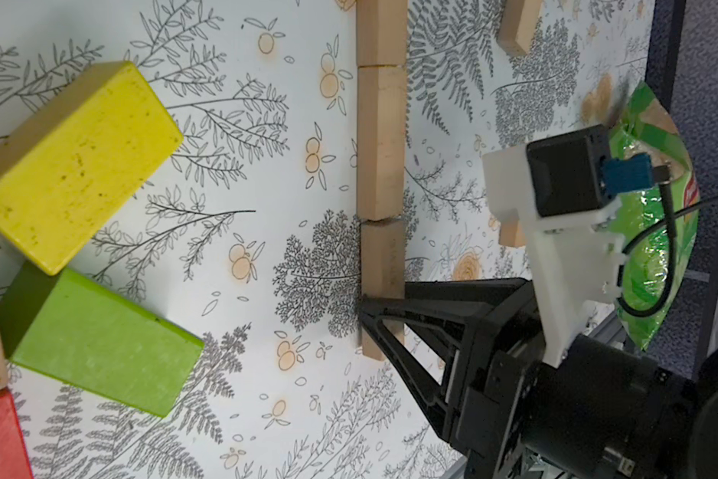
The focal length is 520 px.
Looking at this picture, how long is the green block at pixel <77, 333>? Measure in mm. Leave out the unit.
65

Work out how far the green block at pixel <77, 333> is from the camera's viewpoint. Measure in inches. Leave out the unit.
6.2

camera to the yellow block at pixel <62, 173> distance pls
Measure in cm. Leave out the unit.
14.8

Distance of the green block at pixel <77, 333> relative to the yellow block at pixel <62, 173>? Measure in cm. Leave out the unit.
4.6

